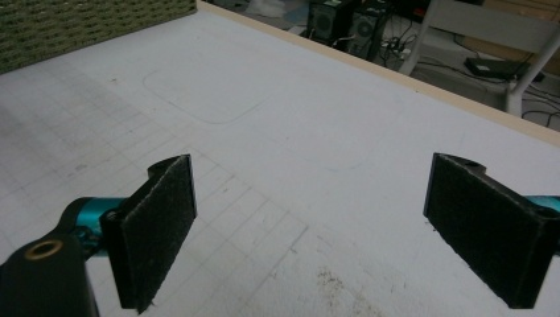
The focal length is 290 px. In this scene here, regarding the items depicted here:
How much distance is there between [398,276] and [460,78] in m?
1.971

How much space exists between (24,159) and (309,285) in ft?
0.860

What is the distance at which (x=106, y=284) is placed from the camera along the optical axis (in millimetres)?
180

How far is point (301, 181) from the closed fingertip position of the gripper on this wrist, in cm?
14.0

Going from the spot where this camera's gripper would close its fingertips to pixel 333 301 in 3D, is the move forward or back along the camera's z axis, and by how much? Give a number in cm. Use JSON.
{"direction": "forward", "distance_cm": 7.0}

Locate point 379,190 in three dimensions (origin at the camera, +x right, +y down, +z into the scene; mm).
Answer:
(87, 29, 250)

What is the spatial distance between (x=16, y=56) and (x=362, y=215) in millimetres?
429

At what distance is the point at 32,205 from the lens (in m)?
0.216

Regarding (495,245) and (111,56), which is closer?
(495,245)

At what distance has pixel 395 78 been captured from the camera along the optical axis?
42.3 centimetres

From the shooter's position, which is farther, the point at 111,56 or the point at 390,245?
the point at 111,56

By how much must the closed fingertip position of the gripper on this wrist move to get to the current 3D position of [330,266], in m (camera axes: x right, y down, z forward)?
(0.027, 0.069, 0.087)

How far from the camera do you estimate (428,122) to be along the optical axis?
12.88 inches

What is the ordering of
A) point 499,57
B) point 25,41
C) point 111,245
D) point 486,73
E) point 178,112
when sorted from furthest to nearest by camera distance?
point 499,57
point 486,73
point 25,41
point 178,112
point 111,245

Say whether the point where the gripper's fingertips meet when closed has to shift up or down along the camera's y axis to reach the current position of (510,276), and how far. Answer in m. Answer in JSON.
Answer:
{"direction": "down", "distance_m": 0.021}

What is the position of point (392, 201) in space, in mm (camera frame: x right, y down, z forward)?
(96, 37, 243)

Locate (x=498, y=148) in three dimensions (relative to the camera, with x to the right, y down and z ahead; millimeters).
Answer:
(233, -10, 303)

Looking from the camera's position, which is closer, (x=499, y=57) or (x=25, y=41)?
(x=25, y=41)

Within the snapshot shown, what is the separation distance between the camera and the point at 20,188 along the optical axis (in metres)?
0.226

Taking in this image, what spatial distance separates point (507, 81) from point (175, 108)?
2.161 m

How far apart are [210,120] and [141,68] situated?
0.148m

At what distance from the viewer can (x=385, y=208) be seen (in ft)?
0.780

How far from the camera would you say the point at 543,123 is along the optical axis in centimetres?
147.4

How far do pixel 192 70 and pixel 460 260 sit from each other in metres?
0.352

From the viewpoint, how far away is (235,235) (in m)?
0.210

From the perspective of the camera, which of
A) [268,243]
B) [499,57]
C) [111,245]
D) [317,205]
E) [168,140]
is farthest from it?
[499,57]

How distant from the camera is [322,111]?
1.077 ft
